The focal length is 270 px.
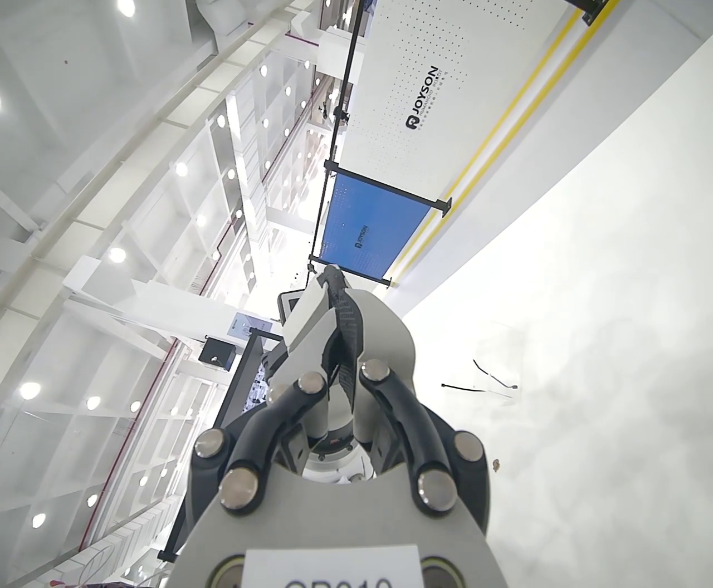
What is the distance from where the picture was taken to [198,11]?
4.191m

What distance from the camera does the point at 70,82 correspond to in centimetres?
266.8

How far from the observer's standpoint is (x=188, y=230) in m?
4.768

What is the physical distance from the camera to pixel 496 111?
1444 mm

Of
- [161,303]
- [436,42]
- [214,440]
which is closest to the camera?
[214,440]

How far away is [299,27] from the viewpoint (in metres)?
5.120

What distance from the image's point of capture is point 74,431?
3.291m

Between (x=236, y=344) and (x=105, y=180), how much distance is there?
2585 mm

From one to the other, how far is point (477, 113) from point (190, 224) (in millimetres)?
4747

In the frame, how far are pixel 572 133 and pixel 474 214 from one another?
67.0cm

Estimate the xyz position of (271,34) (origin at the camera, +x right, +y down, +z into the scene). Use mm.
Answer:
(-1423, -4969, 4929)

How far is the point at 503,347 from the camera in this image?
1.178ft

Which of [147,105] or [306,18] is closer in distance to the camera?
[147,105]

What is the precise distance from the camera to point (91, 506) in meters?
3.714

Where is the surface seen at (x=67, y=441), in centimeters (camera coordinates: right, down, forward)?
(-351.6, 190.8, 320.8)

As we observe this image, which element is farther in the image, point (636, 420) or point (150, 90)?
point (150, 90)

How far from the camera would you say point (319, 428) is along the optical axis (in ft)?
0.292

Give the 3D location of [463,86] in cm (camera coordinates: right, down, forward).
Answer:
(64.0, -110.8, 139.3)

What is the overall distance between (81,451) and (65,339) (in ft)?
5.641

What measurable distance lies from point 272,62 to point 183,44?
6.646 ft

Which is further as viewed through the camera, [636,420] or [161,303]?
[161,303]

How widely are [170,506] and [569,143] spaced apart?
7.924 meters

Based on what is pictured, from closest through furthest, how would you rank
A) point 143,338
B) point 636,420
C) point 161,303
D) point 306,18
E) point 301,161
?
point 636,420
point 161,303
point 143,338
point 306,18
point 301,161
